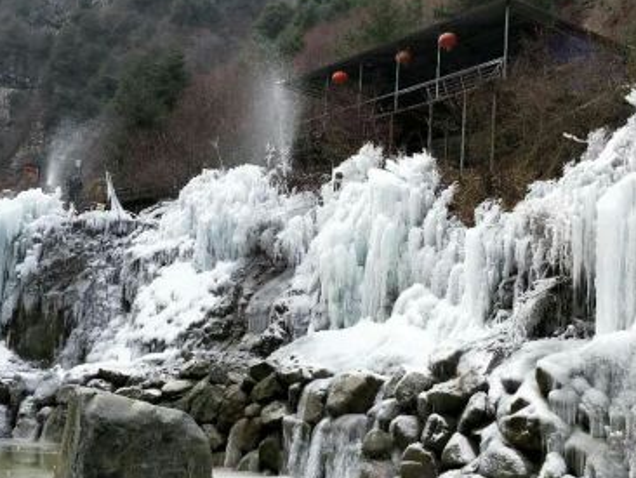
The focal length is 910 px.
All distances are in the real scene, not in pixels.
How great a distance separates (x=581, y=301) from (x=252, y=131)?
1962 centimetres

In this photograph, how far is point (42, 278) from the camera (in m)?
20.5

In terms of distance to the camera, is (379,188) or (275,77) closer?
(379,188)

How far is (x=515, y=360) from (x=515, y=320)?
4.42ft

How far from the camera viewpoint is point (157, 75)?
33490mm

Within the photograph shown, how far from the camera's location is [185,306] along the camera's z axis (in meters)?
17.4

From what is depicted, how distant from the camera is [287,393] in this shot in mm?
12468

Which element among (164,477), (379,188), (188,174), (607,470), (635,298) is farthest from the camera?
(188,174)

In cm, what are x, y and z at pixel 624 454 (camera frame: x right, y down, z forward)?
(275, 193, 808)

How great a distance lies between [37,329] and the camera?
65.9ft

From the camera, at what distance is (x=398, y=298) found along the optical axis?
1348 centimetres

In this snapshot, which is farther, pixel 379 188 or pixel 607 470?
pixel 379 188

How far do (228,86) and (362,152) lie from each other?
51.4 feet

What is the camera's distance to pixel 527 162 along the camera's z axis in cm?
1583

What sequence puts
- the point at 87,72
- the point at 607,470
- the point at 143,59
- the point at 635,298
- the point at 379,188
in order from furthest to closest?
the point at 87,72 > the point at 143,59 > the point at 379,188 > the point at 635,298 > the point at 607,470

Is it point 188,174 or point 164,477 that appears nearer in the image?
point 164,477

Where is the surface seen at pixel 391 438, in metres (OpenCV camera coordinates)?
(0.83, 2.24, 10.15)

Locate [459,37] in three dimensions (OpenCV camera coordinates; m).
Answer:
(3.27, -4.64, 20.87)

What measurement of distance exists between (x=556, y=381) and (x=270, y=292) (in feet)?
26.7

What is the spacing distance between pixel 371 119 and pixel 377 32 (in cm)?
608

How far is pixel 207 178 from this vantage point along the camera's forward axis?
20824mm

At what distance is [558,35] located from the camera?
19110 millimetres

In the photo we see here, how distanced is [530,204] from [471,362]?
275 cm
